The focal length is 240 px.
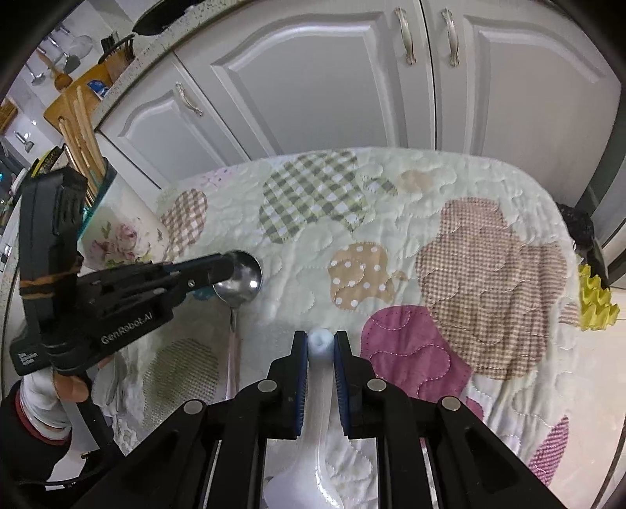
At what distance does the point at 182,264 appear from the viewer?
0.16 metres

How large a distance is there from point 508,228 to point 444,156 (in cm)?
8.8

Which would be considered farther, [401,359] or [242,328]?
[242,328]

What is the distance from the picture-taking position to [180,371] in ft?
0.58

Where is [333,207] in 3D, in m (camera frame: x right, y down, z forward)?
(0.014, -0.057, 0.190)

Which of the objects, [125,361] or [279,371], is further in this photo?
[125,361]

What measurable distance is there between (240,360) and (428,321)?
0.427ft

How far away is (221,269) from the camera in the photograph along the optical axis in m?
0.17

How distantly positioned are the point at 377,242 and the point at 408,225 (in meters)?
0.03

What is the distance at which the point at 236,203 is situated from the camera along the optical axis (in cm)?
23.7

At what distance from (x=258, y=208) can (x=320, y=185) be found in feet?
0.21

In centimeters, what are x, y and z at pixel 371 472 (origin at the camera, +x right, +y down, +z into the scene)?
(3.2, 11.4, 10.4)

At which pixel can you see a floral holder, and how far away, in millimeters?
[117,231], 184 millimeters

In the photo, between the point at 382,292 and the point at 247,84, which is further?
the point at 247,84

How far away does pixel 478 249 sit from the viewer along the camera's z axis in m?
0.14

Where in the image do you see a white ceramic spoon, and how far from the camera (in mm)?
(319, 392), 137 mm

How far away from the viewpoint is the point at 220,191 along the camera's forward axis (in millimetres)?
258

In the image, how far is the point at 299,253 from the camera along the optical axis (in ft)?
0.60

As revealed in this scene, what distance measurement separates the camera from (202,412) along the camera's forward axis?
6.4 centimetres
